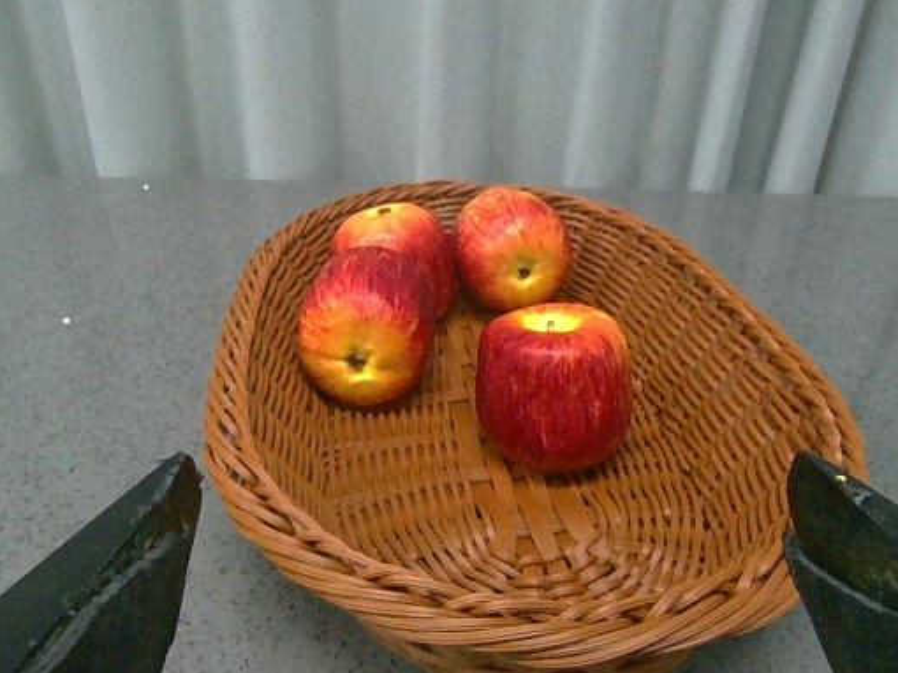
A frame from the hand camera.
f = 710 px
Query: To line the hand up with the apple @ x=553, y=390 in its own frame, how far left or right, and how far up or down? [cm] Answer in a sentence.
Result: Move the gripper 4.3 cm to the right and 8.9 cm down.
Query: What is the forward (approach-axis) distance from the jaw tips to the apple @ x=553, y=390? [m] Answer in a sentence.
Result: Counting only the direction the gripper points, the apple @ x=553, y=390 is ahead of the jaw tips by 0.141 m.
